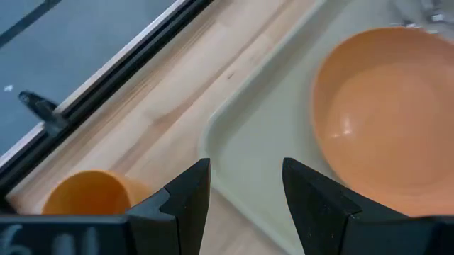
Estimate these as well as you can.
[INFO] the cup located at (87, 193) offset from the jaw tips along pointing direction: 3.7 inches.
[INFO] side offset from the gripper to the cup located at (87, 193): Left: 5.9 inches.
[INFO] Camera frame vertical offset sign from the gripper's centerline for the cup located at (87, 193): Down.
